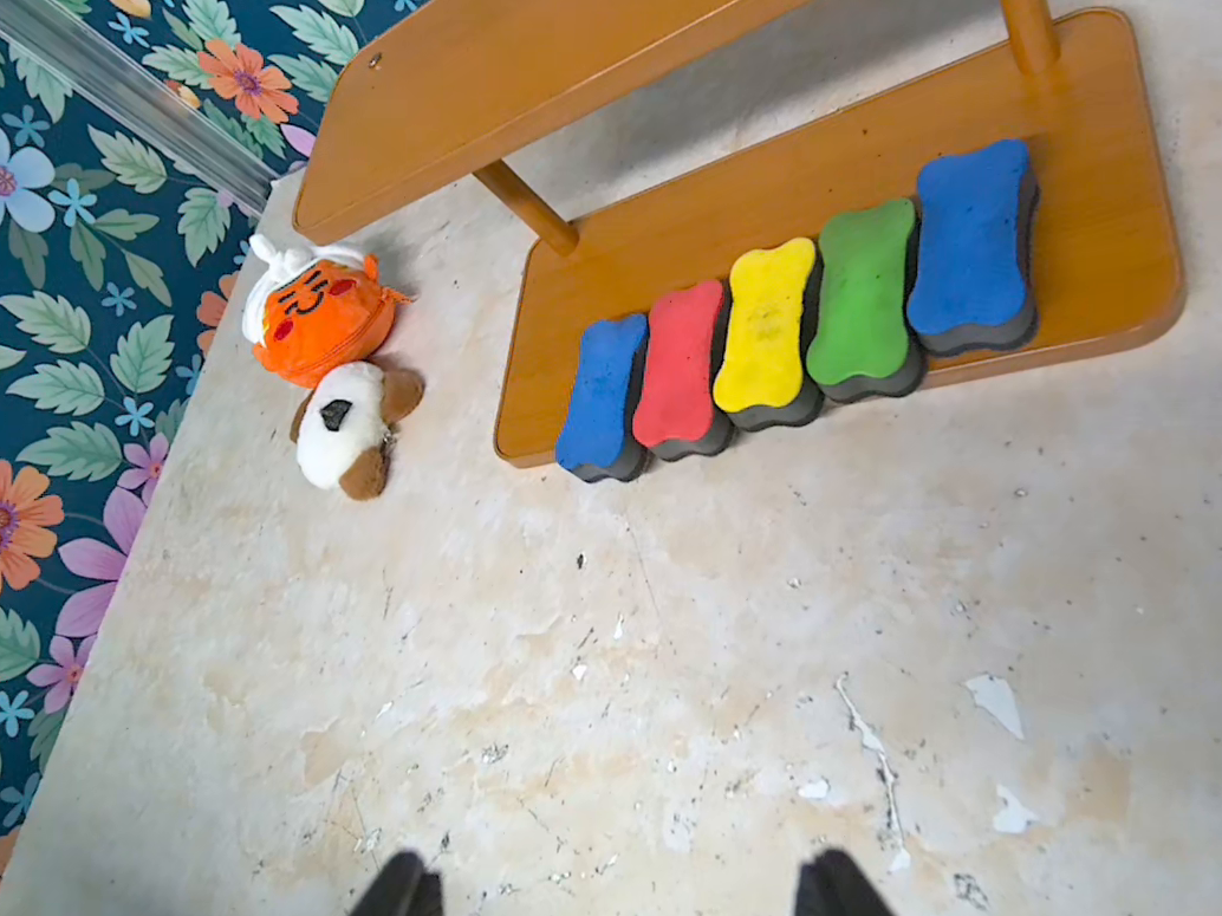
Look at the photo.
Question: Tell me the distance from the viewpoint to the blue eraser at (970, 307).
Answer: 0.259m.

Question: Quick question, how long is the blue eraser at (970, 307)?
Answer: 0.068m.

